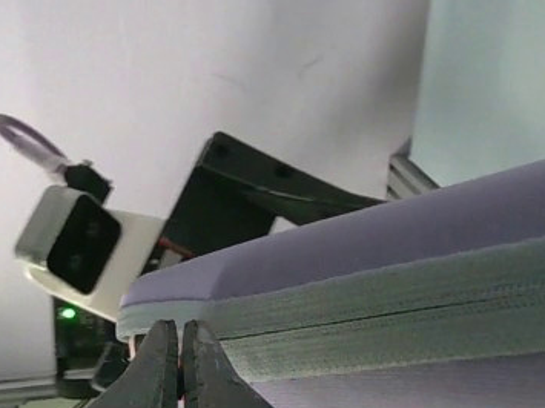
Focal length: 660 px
**Pixel 493,8 or pixel 361,28: which one is nearer the camera?**
Pixel 493,8 is in front.

**How far into the scene is pixel 283,186, counting from the camera?**
Estimated at 31.6 cm.

**Is pixel 72,5 less than 120 cm out from the lens?**
yes

**More than 100 cm between the camera and pixel 300,6?**
no

**What depth does the camera see pixel 211,128 at?**
It's 78.8 cm away.

**Need depth of pixel 125,65 from the camera.**
Maybe 73.4 cm.

